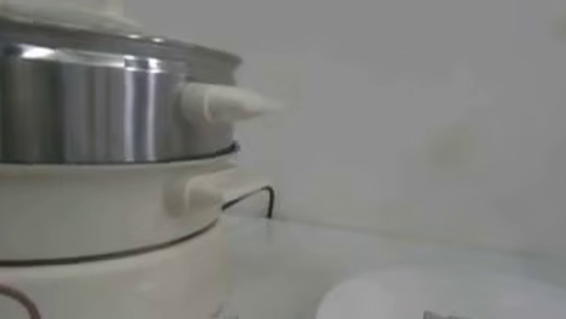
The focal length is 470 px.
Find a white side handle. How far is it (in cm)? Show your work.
Position in the image: (213, 103)
Edge pixels: (229, 123), (231, 86)
Span in the image = sqrt((231 - 229)^2 + (123 - 86)^2) = 37 px
Real span: about 2.4 cm
Depth = focal length * real span / span in the image = 470 * 2.4 / 37 = 30.5 cm
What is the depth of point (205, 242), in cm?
34.4
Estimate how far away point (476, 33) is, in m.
0.60
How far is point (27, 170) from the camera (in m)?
0.24
